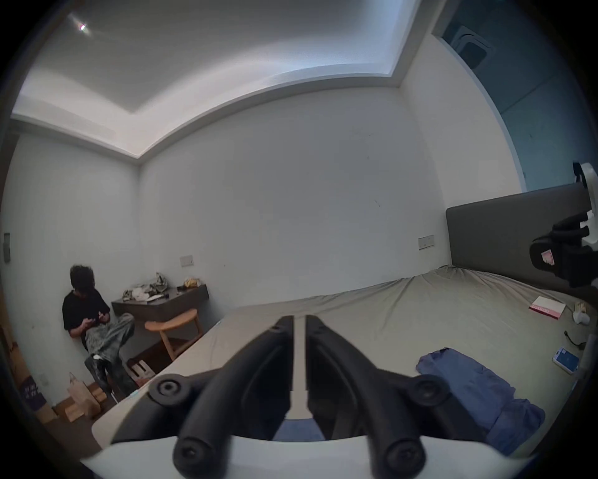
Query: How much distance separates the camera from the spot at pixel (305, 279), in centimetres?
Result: 138.8 cm.
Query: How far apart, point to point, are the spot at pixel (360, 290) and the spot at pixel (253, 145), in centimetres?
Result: 152.1 cm.
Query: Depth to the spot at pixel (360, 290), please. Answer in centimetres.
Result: 130.5 cm.
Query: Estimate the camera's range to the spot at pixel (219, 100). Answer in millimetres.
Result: 1311 mm.
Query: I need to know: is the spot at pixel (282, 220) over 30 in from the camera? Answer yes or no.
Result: Yes.
